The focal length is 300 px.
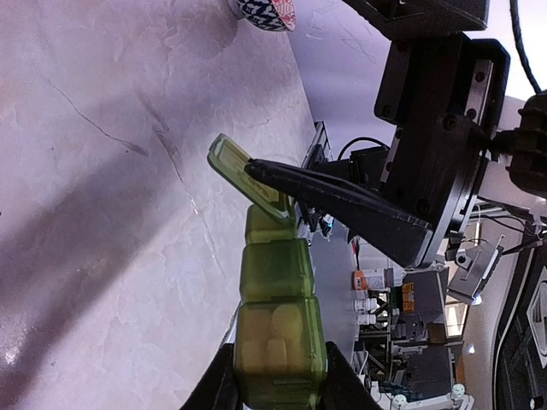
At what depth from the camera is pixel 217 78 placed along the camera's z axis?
0.25m

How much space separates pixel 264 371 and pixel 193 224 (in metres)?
0.14

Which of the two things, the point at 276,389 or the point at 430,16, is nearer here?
the point at 276,389

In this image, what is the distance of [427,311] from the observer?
355.5 cm

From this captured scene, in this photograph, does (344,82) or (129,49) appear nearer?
(129,49)

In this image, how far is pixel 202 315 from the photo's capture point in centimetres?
19.3

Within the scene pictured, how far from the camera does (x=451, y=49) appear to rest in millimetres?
117

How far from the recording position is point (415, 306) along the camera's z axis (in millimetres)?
3658

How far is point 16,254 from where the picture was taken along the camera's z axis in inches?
3.41

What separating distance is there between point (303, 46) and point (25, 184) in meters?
0.61

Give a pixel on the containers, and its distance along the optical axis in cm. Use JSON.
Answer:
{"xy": [273, 282], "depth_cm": 9.5}

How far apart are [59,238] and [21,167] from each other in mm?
35

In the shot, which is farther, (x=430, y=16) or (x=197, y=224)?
(x=197, y=224)

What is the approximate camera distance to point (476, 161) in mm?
112

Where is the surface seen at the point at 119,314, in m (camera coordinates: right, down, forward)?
(-0.078, 0.055, 0.131)

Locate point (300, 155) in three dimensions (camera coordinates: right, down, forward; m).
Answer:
(0.040, -0.077, 0.462)

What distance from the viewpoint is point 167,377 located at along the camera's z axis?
5.95 inches

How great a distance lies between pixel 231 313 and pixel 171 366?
0.251ft
